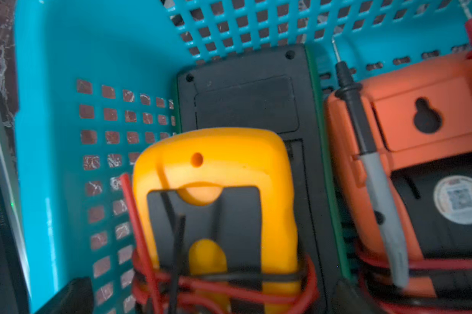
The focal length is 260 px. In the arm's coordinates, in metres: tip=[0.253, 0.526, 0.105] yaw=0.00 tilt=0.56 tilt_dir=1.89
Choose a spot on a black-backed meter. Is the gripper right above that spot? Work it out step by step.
Black-backed meter: at (244, 93)
Where the gripper would land: (209, 291)
Offset right in the image ≈ 0.010 m
Offset up in the image ≈ 0.082 m
Image right, in the arm's axes = (cos(yaw), sin(yaw)) = (cos(0.00), sin(0.00)) = (1.000, 0.000)
Image up, in the arm's axes = (-sin(yaw), cos(yaw)) = (0.000, 1.000)
Move = offset right × image right + offset up × image up = 0.010 × (1.000, 0.000) + 0.082 × (0.000, 1.000) = (0.010, 0.082) m
New position = tip + move = (0.253, 0.526) + (0.010, 0.082) = (0.263, 0.608) m
Length of the move = √(0.010² + 0.082²) = 0.083 m
Lined up (within 0.02 m)? 0.083 ≥ 0.02, so no
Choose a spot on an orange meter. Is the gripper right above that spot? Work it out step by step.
Orange meter: at (443, 109)
Where the gripper would land: (209, 291)
Offset right in the image ≈ 0.103 m
Offset up in the image ≈ 0.068 m
Image right, in the arm's axes = (cos(yaw), sin(yaw)) = (cos(0.00), sin(0.00)) = (1.000, 0.000)
Image up, in the arm's axes = (-sin(yaw), cos(yaw)) = (0.000, 1.000)
Move = offset right × image right + offset up × image up = 0.103 × (1.000, 0.000) + 0.068 × (0.000, 1.000) = (0.103, 0.068) m
New position = tip + move = (0.253, 0.526) + (0.103, 0.068) = (0.356, 0.594) m
Length of the move = √(0.103² + 0.068²) = 0.123 m
Lined up (within 0.02 m)? 0.123 ≥ 0.02, so no
